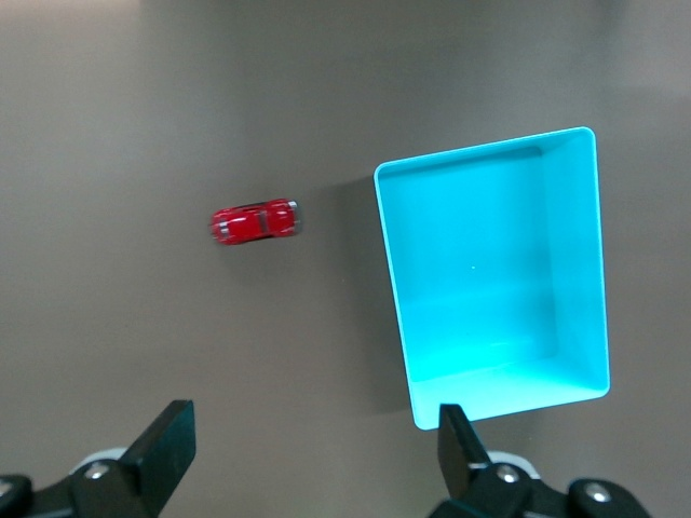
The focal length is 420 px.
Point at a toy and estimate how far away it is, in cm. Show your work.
Location: (255, 221)
Edges: (210, 229), (297, 215)
Apparent size = √((297 - 210)² + (229 - 215)²) = 88 px
Real size ≈ 10.1 cm
Distance = focal length · real size / apparent size = 420 · 10.1 / 88 = 48.2 cm
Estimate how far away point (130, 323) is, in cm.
53.0
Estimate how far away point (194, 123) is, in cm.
48.6
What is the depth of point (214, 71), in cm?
47.7
